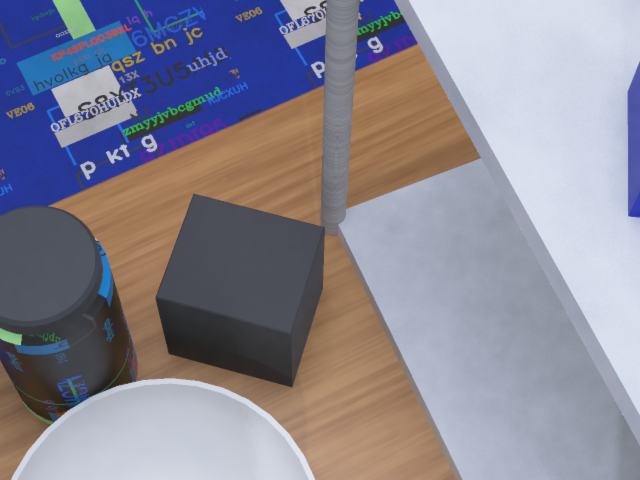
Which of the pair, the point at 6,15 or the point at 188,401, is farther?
the point at 6,15

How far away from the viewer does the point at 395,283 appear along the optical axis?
31.49 inches

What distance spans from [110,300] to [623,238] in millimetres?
285

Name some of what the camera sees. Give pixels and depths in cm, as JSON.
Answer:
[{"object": "jar", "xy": [59, 312], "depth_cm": 64.1}]

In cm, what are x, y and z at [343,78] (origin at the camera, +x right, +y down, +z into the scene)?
(1.2, -8.0, 67.2)

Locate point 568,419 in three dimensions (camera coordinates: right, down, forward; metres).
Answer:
(0.139, 0.101, 0.764)

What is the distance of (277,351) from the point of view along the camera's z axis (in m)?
0.740

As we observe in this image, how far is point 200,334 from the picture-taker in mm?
750

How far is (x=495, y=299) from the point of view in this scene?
0.796 metres

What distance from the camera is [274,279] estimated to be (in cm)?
72.5

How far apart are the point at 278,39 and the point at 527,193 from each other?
3.798ft

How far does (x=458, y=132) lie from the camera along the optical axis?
863mm

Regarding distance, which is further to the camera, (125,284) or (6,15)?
(6,15)

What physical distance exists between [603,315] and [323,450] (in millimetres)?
322

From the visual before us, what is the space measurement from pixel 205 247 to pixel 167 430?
106 millimetres

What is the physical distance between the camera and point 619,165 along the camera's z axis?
50.4 cm

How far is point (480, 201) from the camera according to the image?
82.4 centimetres

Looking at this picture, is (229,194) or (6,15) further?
(6,15)
